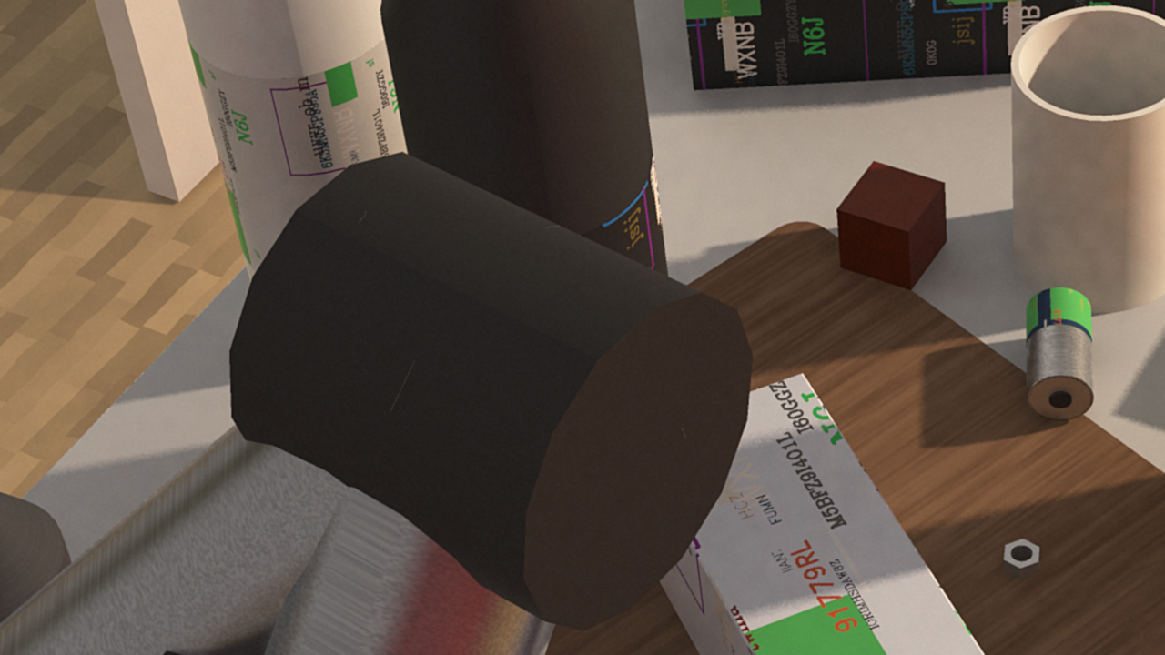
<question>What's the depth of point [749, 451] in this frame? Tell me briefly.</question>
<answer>Maybe 1087 mm.</answer>
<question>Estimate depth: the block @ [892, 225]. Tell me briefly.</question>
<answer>That's 1218 mm.</answer>
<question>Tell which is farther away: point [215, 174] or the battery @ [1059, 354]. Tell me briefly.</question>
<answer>Point [215, 174].</answer>
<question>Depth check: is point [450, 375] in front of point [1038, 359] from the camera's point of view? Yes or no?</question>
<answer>Yes</answer>
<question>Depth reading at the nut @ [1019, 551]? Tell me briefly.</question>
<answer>Close to 1124 mm.</answer>
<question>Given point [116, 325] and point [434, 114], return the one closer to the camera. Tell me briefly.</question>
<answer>Point [434, 114] sits closer.</answer>
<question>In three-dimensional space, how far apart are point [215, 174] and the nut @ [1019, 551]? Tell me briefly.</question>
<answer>1328 mm or so.</answer>
